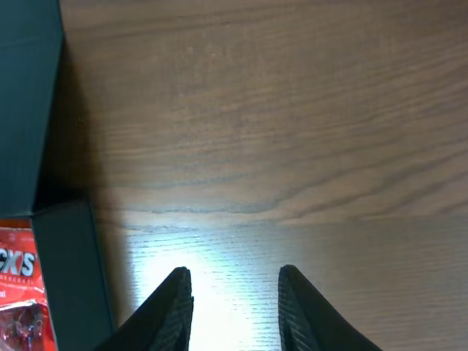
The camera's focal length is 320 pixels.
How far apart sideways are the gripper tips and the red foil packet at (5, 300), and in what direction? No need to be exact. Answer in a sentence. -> Centering the tool tip on the red foil packet at (5, 300) calls for a sideways translation of 0.21 m to the left.
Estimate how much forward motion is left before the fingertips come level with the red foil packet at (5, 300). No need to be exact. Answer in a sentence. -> Moving straight along its axis, the tool tip reaches the level of the red foil packet at (5, 300) after 0.14 m.
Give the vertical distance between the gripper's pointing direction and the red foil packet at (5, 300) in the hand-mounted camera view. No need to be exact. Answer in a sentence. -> In the gripper's frame, the red foil packet at (5, 300) sits relative to its pointing line, up or down, at 0.16 m down.
